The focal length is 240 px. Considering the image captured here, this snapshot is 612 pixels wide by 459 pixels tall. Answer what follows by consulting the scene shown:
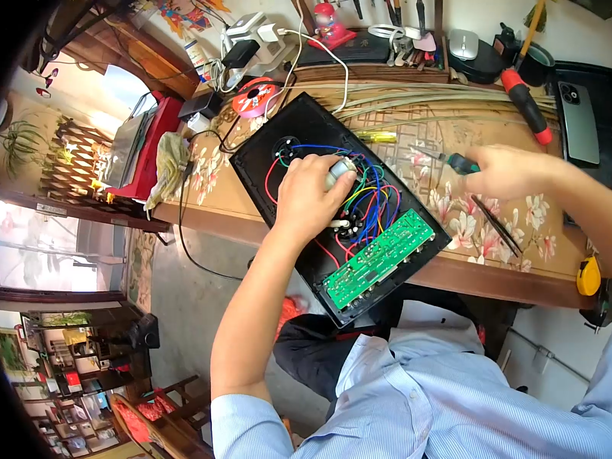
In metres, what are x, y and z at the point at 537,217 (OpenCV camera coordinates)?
(0.359, -0.022, 0.235)

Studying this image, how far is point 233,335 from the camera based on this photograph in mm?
249

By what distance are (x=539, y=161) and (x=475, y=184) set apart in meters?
0.082

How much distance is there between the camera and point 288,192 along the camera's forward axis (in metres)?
0.295

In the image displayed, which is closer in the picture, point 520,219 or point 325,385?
point 520,219

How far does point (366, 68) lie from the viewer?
0.357 m

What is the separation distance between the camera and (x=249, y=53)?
0.368 metres

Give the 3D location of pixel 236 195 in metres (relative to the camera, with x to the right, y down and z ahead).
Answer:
(-0.139, -0.067, 0.451)

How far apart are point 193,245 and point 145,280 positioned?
2.717ft

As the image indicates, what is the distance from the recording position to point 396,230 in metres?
0.281

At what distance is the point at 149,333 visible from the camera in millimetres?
1560

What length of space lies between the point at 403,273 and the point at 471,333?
261 millimetres

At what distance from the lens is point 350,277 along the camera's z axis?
0.296 metres

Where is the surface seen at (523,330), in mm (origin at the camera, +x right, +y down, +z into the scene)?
(794, 382, 530)

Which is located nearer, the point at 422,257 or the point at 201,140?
the point at 422,257

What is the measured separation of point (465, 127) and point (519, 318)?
0.814 m

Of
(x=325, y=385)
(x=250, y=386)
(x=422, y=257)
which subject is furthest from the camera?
(x=325, y=385)

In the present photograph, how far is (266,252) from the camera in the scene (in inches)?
10.98

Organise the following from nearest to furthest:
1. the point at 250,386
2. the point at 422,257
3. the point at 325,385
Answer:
the point at 250,386 → the point at 422,257 → the point at 325,385

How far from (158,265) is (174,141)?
1564mm

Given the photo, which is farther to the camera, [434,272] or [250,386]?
[434,272]

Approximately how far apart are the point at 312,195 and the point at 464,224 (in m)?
0.225

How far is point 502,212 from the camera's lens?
263 mm
